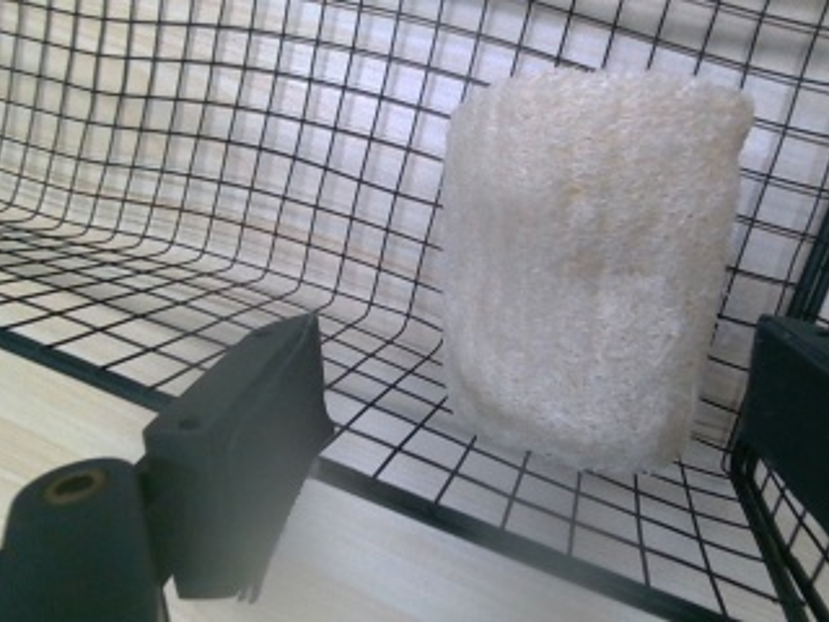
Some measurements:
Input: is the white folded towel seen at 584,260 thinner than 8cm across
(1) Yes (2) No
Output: 1
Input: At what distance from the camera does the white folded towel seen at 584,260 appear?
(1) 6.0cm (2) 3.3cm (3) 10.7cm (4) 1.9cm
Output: 3
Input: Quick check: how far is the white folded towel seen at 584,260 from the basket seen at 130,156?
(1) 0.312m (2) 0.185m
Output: 2
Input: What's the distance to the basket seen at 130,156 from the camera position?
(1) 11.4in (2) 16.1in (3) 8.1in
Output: 3
